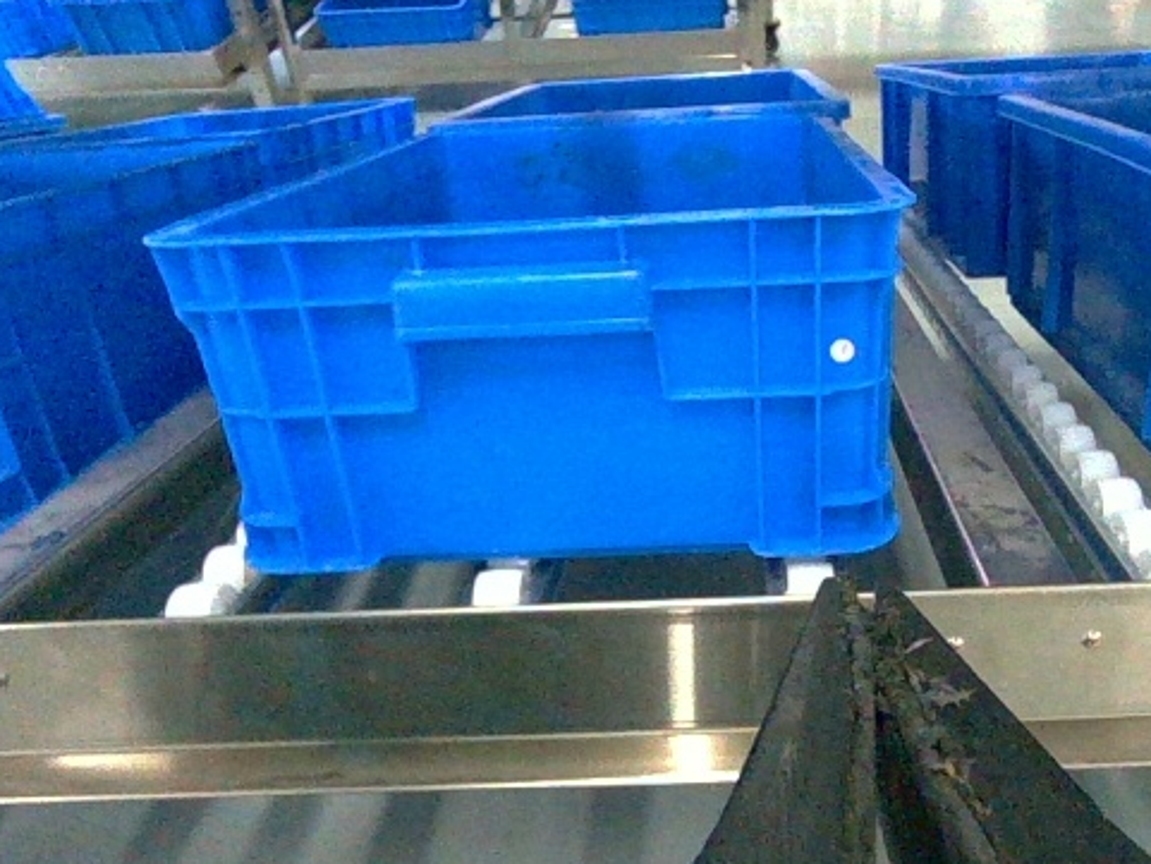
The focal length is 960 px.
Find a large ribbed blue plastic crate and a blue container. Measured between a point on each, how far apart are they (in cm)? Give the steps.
Large ribbed blue plastic crate: pixel (518, 336), depth ≈ 38.5 cm
Blue container: pixel (944, 132), depth ≈ 89.9 cm
Gap across the image ≈ 38.9 cm
Depth gap = 89.9 - 38.5 = 51.4 cm
Distance = √(gap across the image² + depth gap²) = √(38.9² + 51.4²) = 64.5 cm
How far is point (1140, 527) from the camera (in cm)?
45.2
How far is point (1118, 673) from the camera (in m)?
0.412
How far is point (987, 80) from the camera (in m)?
0.857
